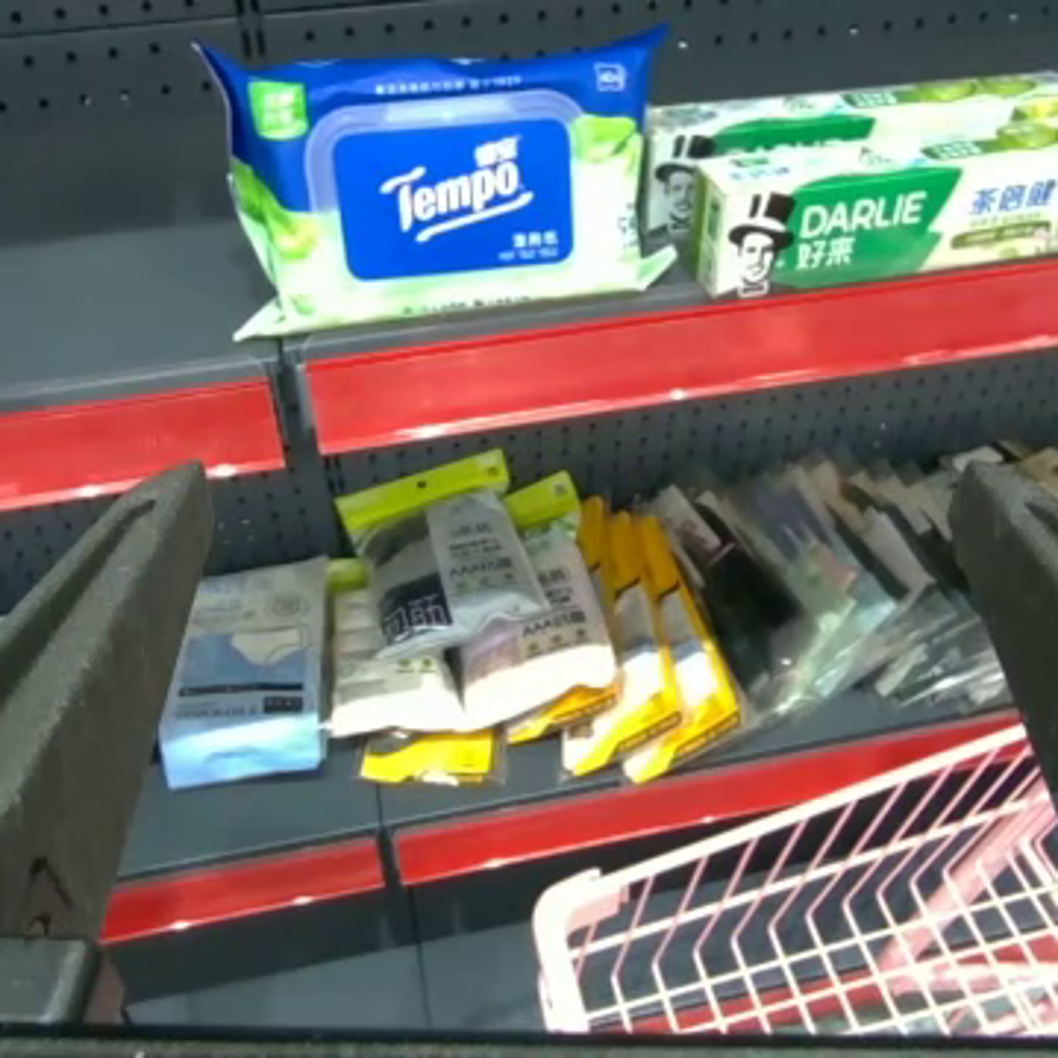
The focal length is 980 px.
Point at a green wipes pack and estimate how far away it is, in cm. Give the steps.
Pixel: (436, 174)
Edges: (232, 192), (640, 170)
Apparent size = √((640 - 232)² + (192 - 170)²) = 409 px
True size ≈ 17.0 cm
Distance = focal length · true size / apparent size = 980 · 17.0 / 409 = 40.7 cm
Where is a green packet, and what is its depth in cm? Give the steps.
Pixel: (830, 216)
Edges: (929, 142), (944, 264)
Apparent size = √((944 - 929)² + (264 - 142)²) = 123 px
True size ≈ 5.4 cm
Distance = focal length · true size / apparent size = 980 · 5.4 / 123 = 43.0 cm
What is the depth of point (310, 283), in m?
0.40
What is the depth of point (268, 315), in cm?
42.8
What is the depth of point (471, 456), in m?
0.86
